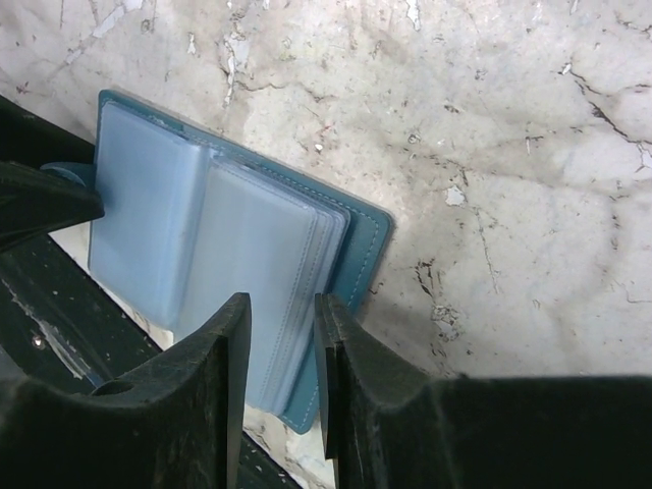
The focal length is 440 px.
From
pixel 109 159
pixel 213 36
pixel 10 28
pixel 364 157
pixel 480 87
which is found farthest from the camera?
pixel 10 28

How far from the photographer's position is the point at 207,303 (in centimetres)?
19.5

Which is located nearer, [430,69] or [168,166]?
[430,69]

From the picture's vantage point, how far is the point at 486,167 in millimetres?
137

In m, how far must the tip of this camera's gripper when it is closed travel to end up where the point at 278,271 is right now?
0.025

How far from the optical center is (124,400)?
0.198ft

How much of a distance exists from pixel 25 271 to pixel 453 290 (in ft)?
0.951

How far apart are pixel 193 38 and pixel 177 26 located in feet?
0.034

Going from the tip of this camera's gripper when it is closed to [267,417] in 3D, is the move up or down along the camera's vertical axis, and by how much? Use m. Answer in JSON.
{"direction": "down", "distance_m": 0.062}

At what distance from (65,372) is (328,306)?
25.1 cm

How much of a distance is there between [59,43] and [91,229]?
3.99 inches

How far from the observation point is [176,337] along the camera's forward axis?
0.216m

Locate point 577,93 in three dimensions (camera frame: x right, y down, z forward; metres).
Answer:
(0.068, -0.041, 0.122)

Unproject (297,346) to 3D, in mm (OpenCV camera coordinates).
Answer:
(-11, 41, 175)

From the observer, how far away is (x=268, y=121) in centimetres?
17.3

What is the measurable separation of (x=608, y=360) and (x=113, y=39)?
0.786 feet

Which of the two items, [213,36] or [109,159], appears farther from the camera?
[109,159]

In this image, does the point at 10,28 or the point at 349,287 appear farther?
the point at 10,28

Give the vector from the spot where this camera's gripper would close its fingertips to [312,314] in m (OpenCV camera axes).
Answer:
(0.009, 0.007, 0.021)

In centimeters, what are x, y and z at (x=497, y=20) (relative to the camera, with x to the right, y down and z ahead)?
(4.9, -6.4, 12.8)

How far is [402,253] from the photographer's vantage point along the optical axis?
156 mm

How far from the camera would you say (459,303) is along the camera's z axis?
15.0cm

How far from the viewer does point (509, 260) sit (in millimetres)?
140

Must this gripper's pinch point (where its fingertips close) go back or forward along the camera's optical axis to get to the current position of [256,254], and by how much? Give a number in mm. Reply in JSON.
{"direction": "forward", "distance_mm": 27}

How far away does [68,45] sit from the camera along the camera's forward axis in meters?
0.224

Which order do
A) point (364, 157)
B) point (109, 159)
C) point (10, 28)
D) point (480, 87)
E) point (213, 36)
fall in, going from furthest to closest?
point (10, 28) → point (109, 159) → point (213, 36) → point (364, 157) → point (480, 87)
